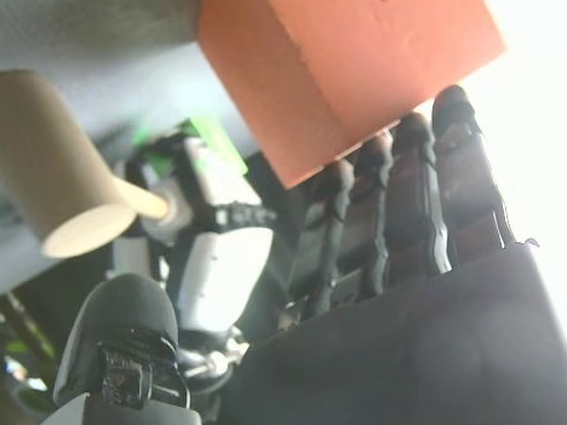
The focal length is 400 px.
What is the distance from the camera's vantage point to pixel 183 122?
0.393m

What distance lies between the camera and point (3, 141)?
7.00 inches

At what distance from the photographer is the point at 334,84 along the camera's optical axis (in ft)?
0.537

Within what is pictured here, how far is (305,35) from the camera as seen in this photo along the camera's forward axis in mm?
161

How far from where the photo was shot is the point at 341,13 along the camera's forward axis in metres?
0.165

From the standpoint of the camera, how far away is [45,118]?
185mm

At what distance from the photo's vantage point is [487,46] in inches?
7.44

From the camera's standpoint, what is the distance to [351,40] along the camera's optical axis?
0.166m

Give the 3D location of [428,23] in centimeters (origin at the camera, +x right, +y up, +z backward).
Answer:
(6.5, 8.4, -17.8)

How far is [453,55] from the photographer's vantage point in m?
0.182
